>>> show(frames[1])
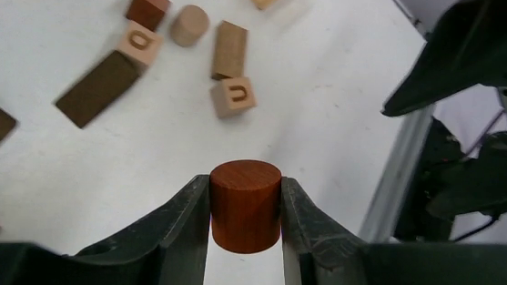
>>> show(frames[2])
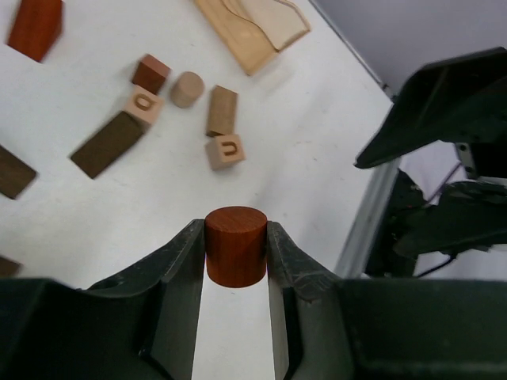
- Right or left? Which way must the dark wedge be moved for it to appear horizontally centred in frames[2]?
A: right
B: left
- A: right
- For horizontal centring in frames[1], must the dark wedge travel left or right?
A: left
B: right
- B: right
